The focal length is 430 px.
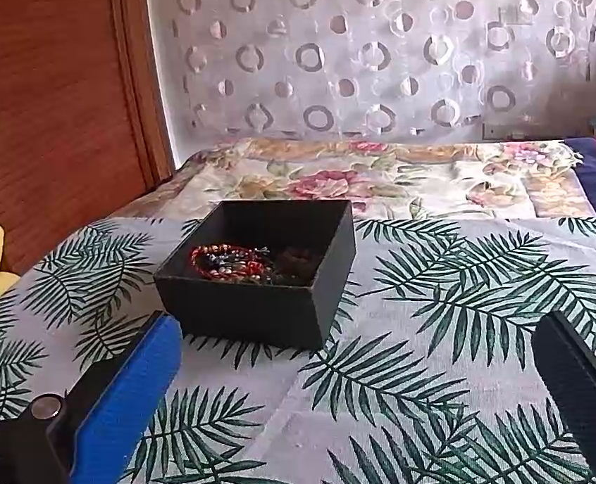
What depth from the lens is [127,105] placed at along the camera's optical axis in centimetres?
135.0

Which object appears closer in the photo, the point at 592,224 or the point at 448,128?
the point at 592,224

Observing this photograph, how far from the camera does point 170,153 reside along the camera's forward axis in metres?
2.494

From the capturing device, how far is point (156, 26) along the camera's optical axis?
2.160 metres

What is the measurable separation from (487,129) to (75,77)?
186.0 cm

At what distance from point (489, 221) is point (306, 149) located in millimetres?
1184

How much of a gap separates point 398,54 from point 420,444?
203.8 cm

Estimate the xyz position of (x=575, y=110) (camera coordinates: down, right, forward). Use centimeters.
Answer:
(-64.1, 138.5, 177.9)

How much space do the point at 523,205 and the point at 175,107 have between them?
2.023 m

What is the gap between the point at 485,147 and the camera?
135.3cm

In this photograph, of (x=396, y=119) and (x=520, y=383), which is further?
(x=396, y=119)

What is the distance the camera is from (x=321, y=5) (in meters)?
1.906

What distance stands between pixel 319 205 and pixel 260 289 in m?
0.123

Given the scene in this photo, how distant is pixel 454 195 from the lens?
1.108 meters

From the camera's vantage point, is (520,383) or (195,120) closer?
(520,383)

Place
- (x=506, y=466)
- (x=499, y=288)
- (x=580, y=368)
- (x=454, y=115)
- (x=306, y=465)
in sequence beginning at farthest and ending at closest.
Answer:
(x=454, y=115)
(x=499, y=288)
(x=306, y=465)
(x=506, y=466)
(x=580, y=368)

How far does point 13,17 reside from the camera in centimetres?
82.3

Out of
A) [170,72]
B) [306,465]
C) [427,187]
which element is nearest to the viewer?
[306,465]

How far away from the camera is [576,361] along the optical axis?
0.248 feet

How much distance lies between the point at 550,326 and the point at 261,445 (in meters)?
0.203

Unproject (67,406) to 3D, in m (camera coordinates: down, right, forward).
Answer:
(0.033, -0.046, 0.073)

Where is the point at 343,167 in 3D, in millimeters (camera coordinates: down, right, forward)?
(-240, 146, 1389)

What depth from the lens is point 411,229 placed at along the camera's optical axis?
0.429m
